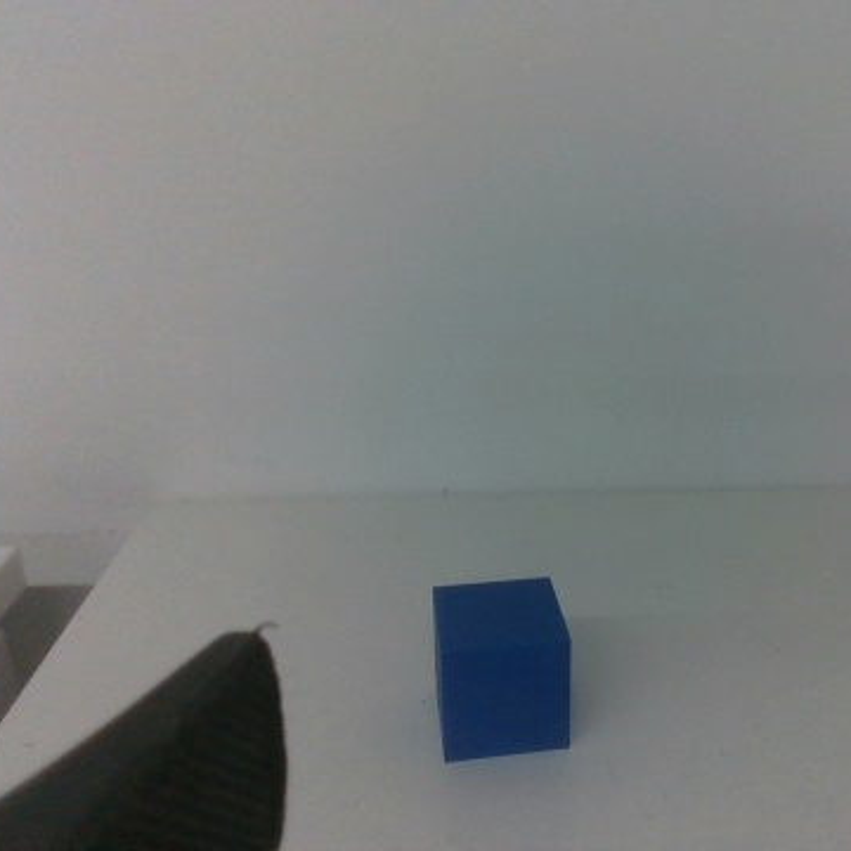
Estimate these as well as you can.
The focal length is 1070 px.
What is the current distance between the fingertips and the blue cube (cm)? Leave out the unit. 30.4
